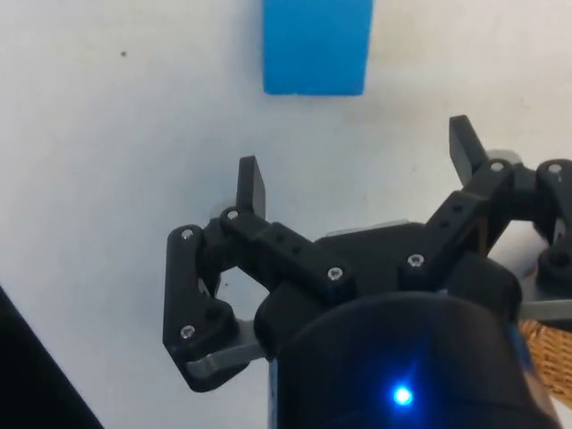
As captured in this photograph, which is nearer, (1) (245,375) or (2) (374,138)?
(2) (374,138)

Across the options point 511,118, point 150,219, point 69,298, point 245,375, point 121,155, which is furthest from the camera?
point 245,375

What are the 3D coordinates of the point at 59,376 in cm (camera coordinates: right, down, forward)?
(-21.0, 14.0, 50.4)

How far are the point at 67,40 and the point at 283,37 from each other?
138mm

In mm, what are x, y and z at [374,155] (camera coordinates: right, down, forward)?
(55, -43, 344)

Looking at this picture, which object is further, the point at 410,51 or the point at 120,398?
the point at 120,398

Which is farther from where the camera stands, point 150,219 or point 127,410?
point 127,410

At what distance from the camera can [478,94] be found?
12.45 inches

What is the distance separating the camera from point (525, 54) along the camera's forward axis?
30.1 centimetres

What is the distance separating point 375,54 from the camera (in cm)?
30.4

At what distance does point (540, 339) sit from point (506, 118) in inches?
6.34

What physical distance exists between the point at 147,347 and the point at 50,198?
16.0 cm

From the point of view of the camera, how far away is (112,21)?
0.985 ft

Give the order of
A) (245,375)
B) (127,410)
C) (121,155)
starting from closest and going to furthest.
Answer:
(121,155) < (245,375) < (127,410)

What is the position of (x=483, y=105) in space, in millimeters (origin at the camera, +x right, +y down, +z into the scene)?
(115, -70, 320)

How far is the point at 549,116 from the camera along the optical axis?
0.323 meters

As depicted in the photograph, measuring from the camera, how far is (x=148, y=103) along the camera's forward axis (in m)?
0.329

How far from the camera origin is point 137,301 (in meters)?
0.435

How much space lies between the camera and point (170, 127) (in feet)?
1.108

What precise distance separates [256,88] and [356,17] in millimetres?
94

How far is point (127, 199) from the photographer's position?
1.227 ft

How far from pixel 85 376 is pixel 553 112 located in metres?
0.436

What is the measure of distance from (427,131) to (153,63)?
16.7 centimetres
